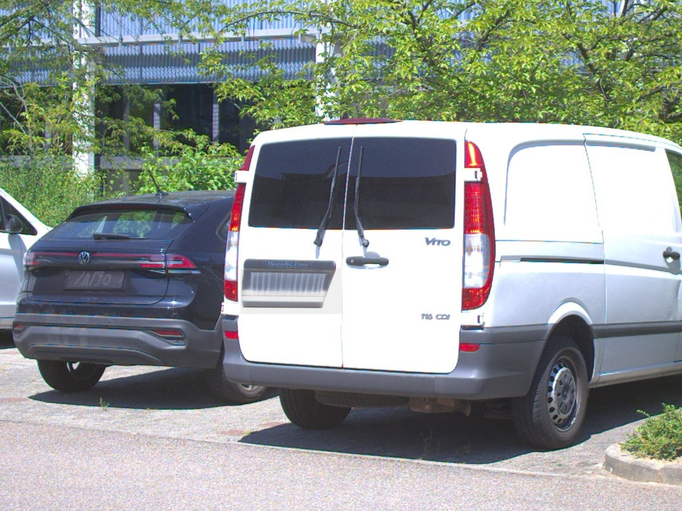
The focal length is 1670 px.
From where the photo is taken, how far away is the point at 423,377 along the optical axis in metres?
9.05

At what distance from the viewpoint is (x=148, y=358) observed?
36.8 feet

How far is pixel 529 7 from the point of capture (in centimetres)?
1800

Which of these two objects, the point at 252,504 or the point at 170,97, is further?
the point at 170,97

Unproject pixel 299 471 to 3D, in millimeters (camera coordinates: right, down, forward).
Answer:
(-228, 1180, 9174)

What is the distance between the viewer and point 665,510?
25.8 ft

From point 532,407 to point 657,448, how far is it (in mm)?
821

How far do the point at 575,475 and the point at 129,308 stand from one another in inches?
148

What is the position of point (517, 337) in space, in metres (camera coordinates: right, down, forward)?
(0.94, 0.43, 8.90)

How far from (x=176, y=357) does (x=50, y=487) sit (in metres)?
2.68

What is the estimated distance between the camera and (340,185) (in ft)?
30.6

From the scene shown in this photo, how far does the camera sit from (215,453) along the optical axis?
9.83 m

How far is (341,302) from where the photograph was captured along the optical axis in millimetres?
9310

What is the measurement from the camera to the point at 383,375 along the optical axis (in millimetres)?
9148

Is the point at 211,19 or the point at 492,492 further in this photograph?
the point at 211,19

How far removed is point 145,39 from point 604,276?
23180 millimetres

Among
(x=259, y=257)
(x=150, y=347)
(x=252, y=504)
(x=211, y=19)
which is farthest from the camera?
(x=211, y=19)

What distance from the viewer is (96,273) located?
11.6 m

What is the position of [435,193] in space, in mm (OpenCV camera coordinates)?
(513, -335, 9004)

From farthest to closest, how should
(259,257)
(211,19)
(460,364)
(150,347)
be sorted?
(211,19) → (150,347) → (259,257) → (460,364)

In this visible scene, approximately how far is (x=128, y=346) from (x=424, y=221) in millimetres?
3164

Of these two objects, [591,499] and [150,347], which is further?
[150,347]

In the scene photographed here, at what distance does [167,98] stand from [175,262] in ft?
54.9
